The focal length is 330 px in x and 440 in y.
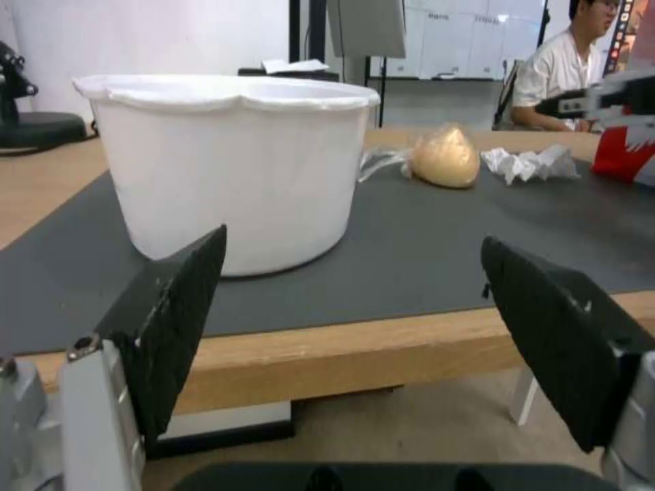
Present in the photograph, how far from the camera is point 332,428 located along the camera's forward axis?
112.1 cm

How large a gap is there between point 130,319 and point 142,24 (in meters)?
0.82

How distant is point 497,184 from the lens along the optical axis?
442 mm

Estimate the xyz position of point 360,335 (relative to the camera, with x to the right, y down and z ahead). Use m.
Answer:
(0.019, 0.041, 0.200)

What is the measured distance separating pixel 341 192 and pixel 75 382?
0.668 feet

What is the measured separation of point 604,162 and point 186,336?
660 mm

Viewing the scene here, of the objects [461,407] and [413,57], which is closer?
[461,407]

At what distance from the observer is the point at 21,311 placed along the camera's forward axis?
0.19 meters

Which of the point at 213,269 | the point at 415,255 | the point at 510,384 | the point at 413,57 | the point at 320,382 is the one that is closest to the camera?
the point at 213,269

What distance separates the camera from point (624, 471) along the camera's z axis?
0.233 ft

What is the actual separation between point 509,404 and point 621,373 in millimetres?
1386

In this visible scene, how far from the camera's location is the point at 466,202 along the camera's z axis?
1.261 feet

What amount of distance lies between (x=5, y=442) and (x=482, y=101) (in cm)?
360.5

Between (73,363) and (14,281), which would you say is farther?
(14,281)

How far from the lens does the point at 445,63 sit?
2830mm

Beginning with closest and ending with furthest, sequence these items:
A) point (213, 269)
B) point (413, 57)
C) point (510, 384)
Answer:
point (213, 269)
point (510, 384)
point (413, 57)

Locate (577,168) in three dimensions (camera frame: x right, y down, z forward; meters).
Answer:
(0.412, -0.096, 0.545)

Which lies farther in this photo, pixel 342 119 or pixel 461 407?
pixel 461 407

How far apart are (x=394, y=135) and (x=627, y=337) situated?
701 millimetres

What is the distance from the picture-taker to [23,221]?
0.942ft

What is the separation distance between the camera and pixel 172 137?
18.4cm

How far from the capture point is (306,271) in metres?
0.25

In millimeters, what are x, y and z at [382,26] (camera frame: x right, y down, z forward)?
(278, -843, 1702)
